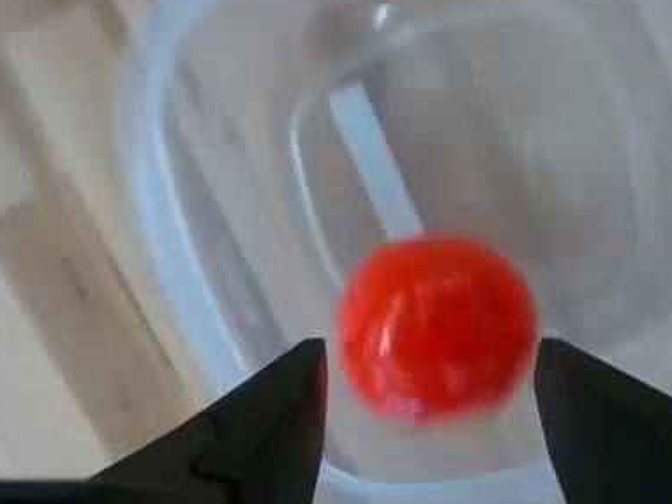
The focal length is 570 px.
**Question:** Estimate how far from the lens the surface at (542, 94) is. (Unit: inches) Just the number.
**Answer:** 6.7

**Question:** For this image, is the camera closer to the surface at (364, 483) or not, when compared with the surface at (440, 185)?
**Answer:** no

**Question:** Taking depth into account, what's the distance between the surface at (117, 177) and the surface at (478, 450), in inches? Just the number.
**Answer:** 6.2

